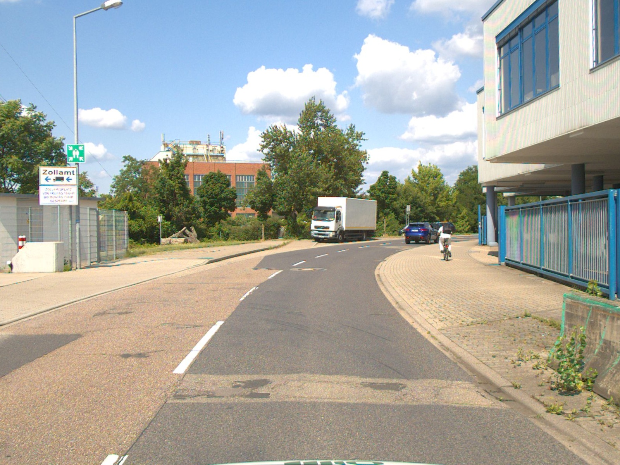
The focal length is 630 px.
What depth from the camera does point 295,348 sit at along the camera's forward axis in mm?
8119

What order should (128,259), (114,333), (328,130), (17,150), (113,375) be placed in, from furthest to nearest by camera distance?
(328,130) > (17,150) > (128,259) > (114,333) > (113,375)

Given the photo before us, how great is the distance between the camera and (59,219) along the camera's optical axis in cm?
2561

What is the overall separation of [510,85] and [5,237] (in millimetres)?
20869

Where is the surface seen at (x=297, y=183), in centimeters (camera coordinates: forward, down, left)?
(5310, -393, 105)

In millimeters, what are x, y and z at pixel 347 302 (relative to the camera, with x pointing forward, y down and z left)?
(12960, 1378, -765)

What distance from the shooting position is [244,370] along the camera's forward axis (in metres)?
6.86

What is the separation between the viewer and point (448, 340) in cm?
908

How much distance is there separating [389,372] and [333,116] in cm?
5028

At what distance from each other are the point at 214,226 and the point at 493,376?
73.5m

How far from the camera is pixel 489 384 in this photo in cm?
660

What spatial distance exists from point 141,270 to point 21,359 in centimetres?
1459

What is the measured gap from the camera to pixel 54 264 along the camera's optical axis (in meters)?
20.4

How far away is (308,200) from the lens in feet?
199

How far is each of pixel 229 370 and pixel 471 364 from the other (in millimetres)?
2922

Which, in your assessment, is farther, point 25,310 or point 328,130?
point 328,130

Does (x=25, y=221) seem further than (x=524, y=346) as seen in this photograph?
Yes

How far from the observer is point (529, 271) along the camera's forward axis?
774 inches

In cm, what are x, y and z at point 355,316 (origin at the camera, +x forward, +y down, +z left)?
(1116, 142, -82)

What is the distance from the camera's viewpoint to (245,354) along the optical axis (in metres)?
7.66

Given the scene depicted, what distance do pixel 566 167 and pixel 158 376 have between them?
108 ft

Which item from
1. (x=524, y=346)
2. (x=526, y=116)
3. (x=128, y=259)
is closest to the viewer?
(x=524, y=346)

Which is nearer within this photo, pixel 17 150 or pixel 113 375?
pixel 113 375
